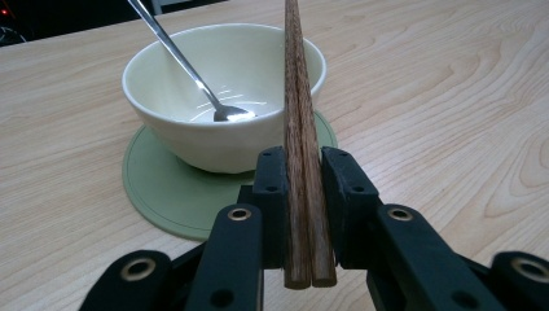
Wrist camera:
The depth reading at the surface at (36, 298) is 14 cm.
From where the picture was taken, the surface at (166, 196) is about 18 cm away.
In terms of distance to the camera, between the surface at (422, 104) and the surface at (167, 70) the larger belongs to the surface at (422, 104).
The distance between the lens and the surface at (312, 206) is 9 cm.
